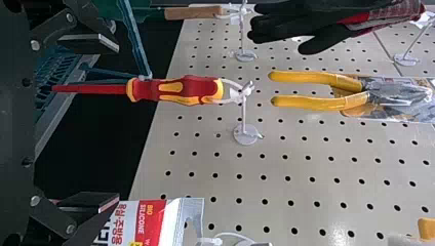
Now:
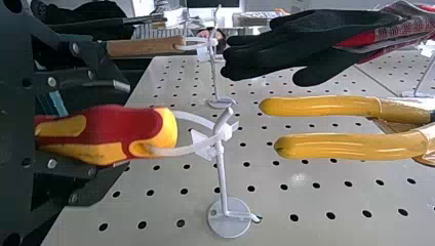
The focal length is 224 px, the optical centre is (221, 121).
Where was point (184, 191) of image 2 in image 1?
[219, 118]
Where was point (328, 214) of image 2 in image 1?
[303, 137]
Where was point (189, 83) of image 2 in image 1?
[221, 36]
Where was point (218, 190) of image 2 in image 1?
[240, 119]
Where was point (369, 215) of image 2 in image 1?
[327, 140]
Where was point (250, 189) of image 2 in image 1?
[259, 120]
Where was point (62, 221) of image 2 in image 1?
[153, 130]
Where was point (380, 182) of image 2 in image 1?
[343, 123]
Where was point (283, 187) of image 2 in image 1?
[280, 120]
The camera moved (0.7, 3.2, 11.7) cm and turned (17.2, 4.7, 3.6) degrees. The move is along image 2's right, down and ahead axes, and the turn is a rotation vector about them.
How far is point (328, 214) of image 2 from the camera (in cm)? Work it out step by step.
Same point in image 1: (303, 137)
Lens distortion: small
With the camera's turn undone = (303, 137) rotated by (-17.2, -4.7, -3.6) degrees = (290, 202)
Parallax in x = 290 - 328 = -38 px
Pixels from centre = 290 - 221 = 69 px
Depth = (focal length * move right - pixels from centre * move ahead) / parallax = (224 * 0.7 - 69 * 11.7) / (-38) = (156.8 - 807.3) / (-38) = -650.5 / (-38) = 17.1 cm
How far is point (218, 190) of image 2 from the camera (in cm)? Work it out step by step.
Same point in image 1: (240, 119)
Lens distortion: small
With the camera's turn undone = (240, 119) rotated by (-17.2, -4.7, -3.6) degrees = (224, 187)
Parallax in x = 224 - 218 = 6 px, too small to triangulate
Estimated depth: about 19.6 cm
